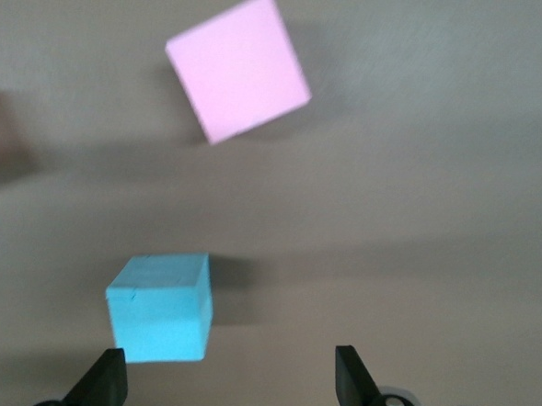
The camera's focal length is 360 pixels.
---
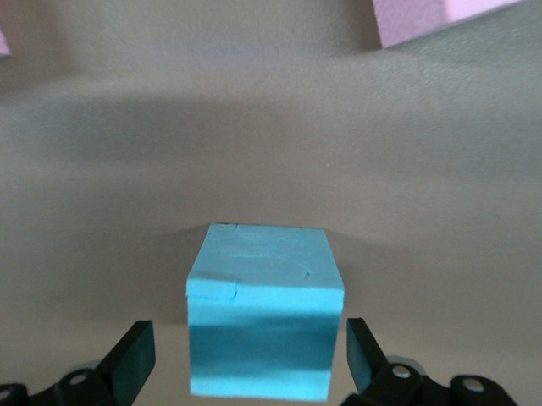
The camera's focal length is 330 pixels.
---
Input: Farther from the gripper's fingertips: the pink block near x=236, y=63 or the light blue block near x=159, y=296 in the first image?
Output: The pink block
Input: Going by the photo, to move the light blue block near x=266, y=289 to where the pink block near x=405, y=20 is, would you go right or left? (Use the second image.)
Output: Right
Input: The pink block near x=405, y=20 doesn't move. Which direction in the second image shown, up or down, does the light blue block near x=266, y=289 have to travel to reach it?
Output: Up
